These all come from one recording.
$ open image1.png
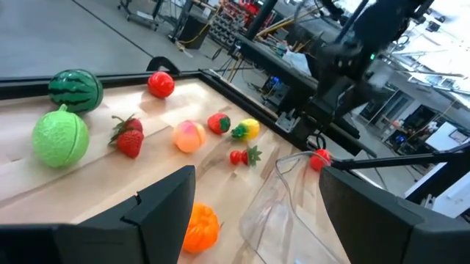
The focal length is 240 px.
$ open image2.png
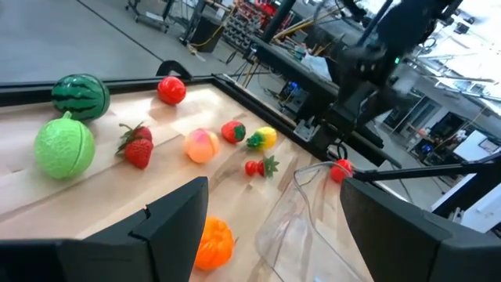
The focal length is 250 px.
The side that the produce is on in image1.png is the left.
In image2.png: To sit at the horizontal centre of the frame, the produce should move right.
